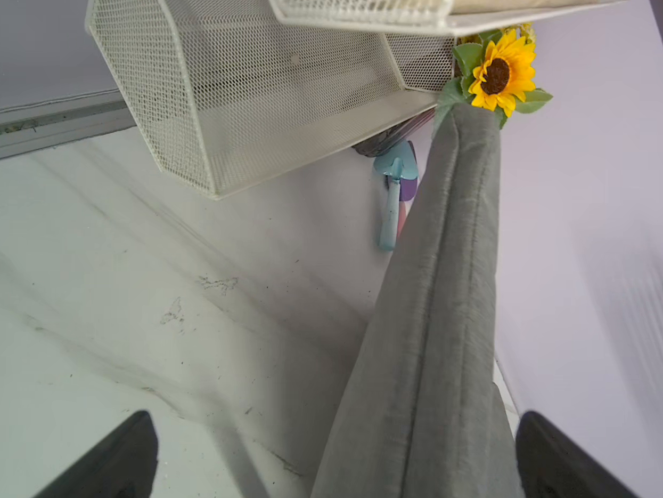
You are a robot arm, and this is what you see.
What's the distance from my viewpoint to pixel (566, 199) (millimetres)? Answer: about 533 millimetres
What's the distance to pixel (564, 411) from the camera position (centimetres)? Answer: about 69.4 centimetres
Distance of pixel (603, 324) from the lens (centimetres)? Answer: about 57.3 centimetres
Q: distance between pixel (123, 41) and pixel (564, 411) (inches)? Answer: about 33.7 inches
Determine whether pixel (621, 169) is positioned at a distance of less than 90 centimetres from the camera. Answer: yes
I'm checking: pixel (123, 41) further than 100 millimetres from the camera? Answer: yes
